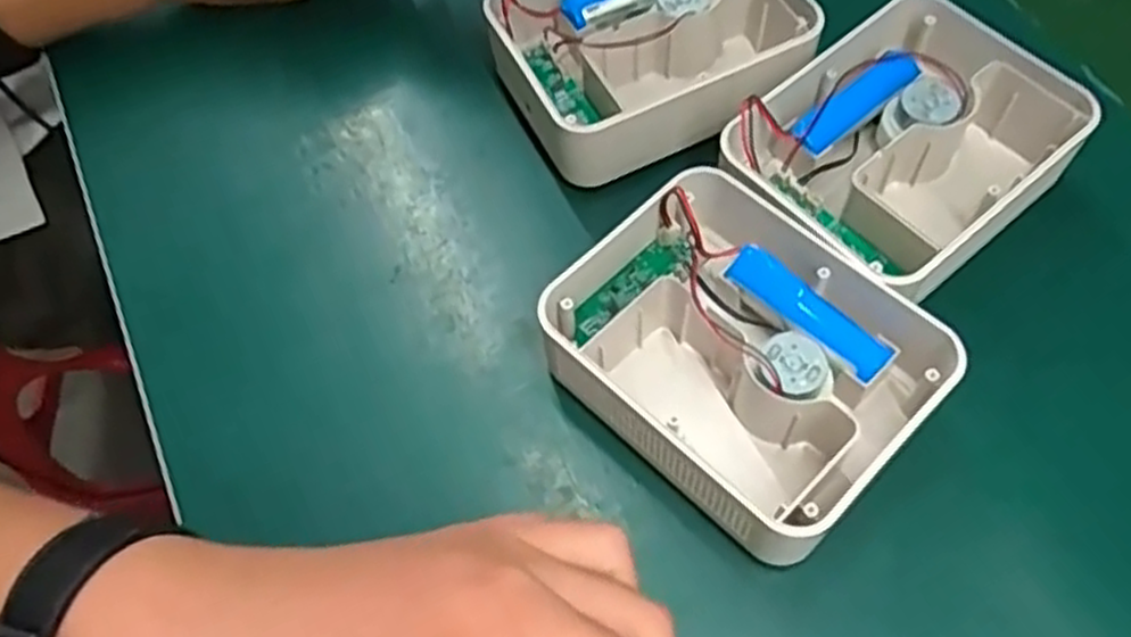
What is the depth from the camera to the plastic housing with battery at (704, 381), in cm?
33.2
